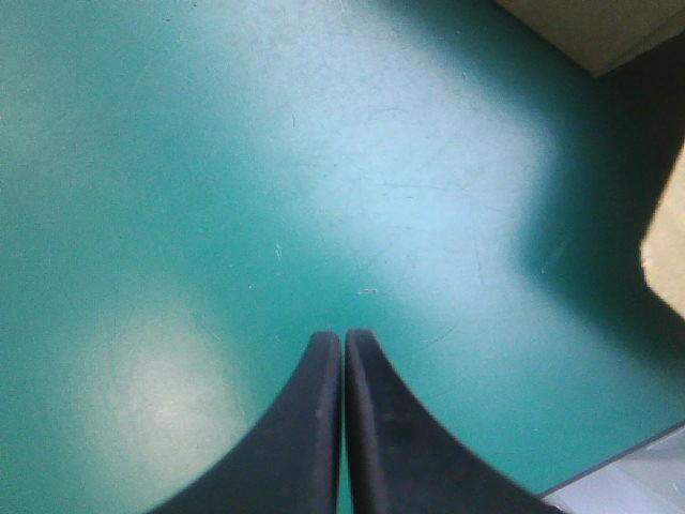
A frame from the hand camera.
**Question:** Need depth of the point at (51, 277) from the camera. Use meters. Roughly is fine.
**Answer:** 0.28 m, roughly.

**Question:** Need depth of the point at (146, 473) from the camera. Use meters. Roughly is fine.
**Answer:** 0.27 m, roughly.

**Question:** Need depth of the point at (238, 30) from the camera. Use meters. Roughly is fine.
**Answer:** 0.29 m, roughly.

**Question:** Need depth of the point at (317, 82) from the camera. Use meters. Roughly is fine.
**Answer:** 0.28 m, roughly.

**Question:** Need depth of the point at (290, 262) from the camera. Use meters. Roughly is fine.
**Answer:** 0.28 m, roughly.

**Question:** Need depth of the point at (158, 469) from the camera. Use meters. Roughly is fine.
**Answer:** 0.27 m, roughly.

